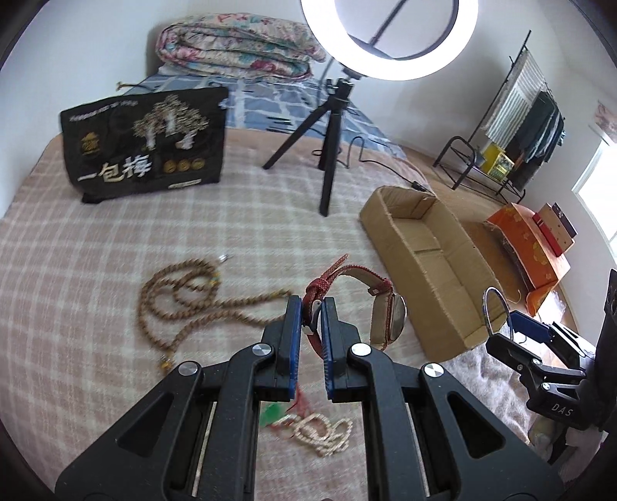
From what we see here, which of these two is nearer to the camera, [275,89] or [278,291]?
[278,291]

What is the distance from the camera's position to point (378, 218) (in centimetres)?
31.9

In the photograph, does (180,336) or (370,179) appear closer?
(180,336)

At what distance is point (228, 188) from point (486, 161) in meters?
2.27

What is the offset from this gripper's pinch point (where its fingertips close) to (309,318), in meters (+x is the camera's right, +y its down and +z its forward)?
(0.000, 0.003, -0.015)

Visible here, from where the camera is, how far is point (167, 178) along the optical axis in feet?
0.90

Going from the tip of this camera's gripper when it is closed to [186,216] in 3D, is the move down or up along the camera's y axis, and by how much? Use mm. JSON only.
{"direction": "up", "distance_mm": 68}

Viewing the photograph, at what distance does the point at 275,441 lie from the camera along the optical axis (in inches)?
5.92

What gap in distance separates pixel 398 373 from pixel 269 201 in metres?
0.31

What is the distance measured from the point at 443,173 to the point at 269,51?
5.656 ft

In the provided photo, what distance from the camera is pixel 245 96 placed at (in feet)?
2.19

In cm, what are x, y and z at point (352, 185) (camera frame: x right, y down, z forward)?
(8.2, -11.0, 44.2)

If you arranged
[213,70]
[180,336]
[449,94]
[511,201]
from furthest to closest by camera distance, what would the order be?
[511,201] > [449,94] > [213,70] > [180,336]

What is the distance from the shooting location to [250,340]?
20.7cm

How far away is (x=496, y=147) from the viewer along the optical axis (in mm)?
1509

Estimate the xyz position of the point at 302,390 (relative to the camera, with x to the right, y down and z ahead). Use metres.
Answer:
(-0.006, 0.136, 0.189)

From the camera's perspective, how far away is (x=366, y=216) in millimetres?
352

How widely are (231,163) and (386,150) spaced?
0.52 metres

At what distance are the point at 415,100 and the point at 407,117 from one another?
17.7cm

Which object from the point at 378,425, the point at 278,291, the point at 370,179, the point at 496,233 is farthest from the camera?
the point at 496,233

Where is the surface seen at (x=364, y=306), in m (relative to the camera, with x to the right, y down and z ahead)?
(0.065, 0.076, 0.271)

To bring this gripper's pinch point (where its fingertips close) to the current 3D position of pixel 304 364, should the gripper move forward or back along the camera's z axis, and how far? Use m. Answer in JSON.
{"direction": "forward", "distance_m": 0.076}

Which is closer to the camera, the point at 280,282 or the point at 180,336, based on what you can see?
the point at 180,336

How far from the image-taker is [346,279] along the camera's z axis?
291 mm

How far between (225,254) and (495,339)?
27.8cm

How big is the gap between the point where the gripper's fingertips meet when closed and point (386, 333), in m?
0.05

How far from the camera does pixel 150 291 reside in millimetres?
197
